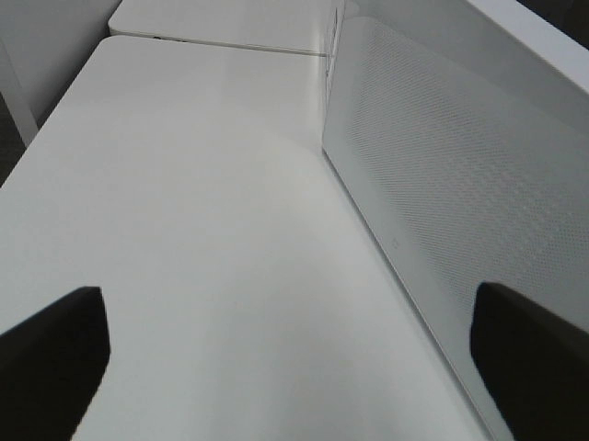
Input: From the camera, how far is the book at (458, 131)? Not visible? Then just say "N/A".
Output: N/A
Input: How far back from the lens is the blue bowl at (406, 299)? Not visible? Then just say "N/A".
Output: N/A
Input: Point to a dotted white microwave panel, then give the depth in centimeters. Not visible? Then just say "N/A".
Output: (442, 184), 32.7 centimeters
